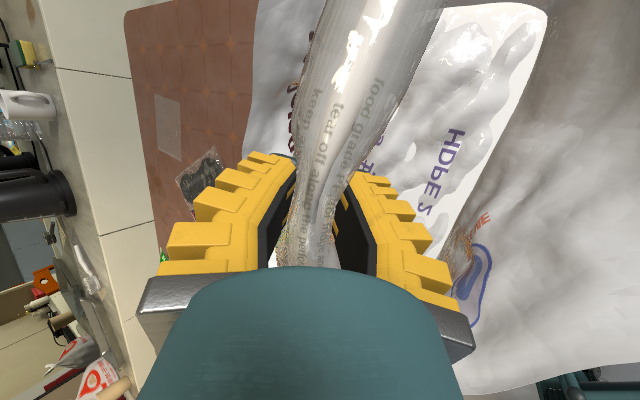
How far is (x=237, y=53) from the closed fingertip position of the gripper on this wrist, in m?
0.395

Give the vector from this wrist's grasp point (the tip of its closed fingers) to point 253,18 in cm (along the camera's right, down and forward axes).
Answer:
(-10.0, -27.9, 24.4)

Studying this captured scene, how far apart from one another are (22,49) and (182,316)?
1.118 meters

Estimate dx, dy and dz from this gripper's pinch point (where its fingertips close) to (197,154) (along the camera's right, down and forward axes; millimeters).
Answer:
(-271, -102, 408)

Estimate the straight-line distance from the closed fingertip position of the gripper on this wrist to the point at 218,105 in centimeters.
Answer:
42.5

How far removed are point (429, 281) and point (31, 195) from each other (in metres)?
1.206

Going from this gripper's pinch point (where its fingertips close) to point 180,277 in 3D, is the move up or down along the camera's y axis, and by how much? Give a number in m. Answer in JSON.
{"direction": "down", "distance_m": 0.018}

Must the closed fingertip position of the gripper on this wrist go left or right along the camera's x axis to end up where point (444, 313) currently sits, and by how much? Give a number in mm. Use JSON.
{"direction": "right", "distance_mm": 35}

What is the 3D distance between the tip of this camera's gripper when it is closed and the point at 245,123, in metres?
0.362

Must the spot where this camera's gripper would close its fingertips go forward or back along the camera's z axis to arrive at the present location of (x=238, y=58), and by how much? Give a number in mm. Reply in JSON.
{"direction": "forward", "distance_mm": 279}

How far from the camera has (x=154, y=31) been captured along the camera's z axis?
0.499 m

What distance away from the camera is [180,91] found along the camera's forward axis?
1.650 ft

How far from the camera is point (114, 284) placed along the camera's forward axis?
2.903 feet

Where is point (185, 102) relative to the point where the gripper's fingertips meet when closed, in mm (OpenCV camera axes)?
(-285, -208, 385)

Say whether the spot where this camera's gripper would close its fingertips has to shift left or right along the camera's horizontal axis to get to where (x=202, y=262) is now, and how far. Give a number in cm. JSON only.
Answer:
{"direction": "left", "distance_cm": 2.7}

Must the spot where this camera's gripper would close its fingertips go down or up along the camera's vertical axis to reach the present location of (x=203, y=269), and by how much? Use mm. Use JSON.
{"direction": "down", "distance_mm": 17}

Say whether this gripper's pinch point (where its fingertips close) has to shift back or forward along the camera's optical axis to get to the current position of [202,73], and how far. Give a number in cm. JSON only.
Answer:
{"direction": "forward", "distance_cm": 33.5}

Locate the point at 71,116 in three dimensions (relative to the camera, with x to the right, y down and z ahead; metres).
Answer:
(-0.713, -0.239, 0.676)

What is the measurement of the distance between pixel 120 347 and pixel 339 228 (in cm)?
146.8

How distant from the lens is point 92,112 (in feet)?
2.330
